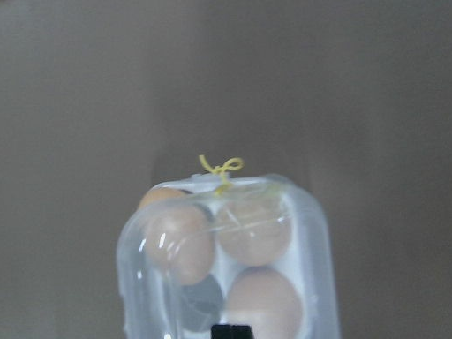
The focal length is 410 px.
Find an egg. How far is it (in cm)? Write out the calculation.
Position in the image: (262, 299)
Edges: (226, 303), (301, 303)
Span in the image = 301 − 226 = 75 px
Real span ≈ 4.2 cm
Depth = focal length × real span ÷ span in the image = 410 × 4.2 ÷ 75 = 23.0 cm
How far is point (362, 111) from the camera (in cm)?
24.2
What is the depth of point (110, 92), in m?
0.318
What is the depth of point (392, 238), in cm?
23.7
